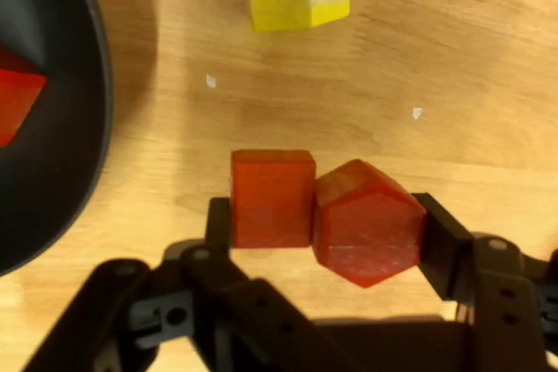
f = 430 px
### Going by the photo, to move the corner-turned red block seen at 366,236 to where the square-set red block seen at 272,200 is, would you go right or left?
left

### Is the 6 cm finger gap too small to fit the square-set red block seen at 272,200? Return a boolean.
false

